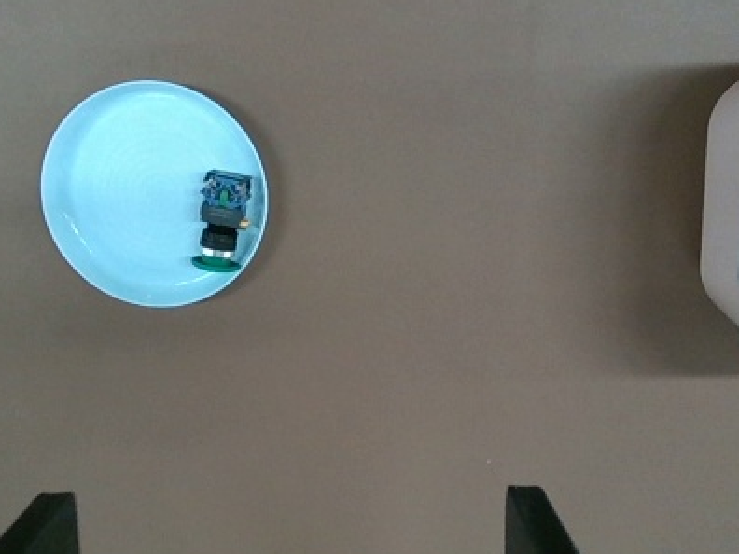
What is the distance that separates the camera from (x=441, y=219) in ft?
1.940

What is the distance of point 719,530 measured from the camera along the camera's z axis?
0.665 m

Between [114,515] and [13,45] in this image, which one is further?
[114,515]

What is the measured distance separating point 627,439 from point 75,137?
1.741 feet

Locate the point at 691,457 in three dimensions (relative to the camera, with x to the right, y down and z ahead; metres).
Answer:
(0.278, 0.156, 0.646)

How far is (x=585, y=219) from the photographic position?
1.935 feet

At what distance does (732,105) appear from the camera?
518mm

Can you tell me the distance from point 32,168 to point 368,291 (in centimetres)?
29.8

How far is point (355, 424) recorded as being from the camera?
64.3 centimetres

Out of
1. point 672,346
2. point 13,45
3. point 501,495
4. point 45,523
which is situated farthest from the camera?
point 501,495

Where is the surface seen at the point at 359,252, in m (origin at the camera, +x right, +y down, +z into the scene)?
(-0.009, -0.021, 0.600)

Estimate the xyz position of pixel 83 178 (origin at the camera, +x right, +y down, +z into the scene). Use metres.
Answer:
(-0.237, -0.082, 0.584)

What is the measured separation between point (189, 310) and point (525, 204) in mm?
295

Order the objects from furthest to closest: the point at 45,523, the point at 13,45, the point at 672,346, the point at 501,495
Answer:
the point at 501,495 > the point at 672,346 > the point at 13,45 > the point at 45,523

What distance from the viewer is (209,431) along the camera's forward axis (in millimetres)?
647

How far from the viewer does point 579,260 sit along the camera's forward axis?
599 millimetres

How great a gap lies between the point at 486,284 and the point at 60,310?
0.365 metres

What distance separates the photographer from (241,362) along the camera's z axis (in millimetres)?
629

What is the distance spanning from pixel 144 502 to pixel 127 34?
41.5 centimetres

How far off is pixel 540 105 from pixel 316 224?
20.2 cm

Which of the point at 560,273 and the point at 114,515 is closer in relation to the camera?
the point at 560,273

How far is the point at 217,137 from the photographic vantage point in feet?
1.882

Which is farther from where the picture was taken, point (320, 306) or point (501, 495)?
point (501, 495)
